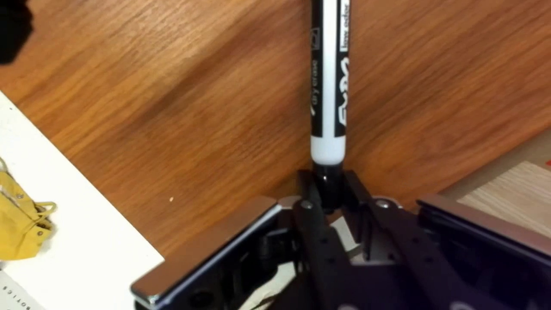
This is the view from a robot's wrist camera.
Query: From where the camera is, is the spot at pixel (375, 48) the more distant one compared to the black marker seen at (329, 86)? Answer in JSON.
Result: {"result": true}
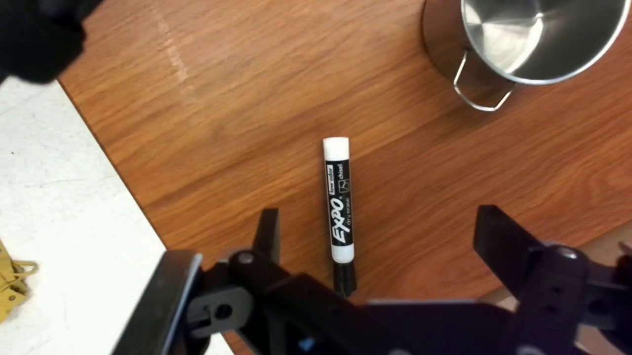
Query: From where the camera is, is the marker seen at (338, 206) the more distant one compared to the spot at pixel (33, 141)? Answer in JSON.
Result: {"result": false}
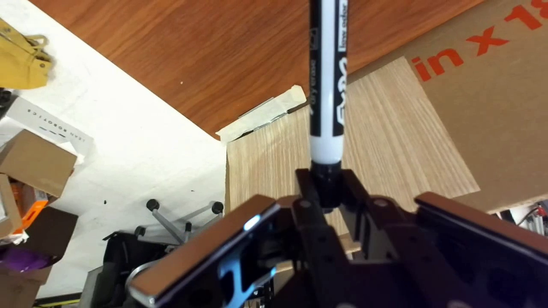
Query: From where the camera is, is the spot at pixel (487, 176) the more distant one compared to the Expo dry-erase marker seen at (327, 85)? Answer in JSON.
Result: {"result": true}
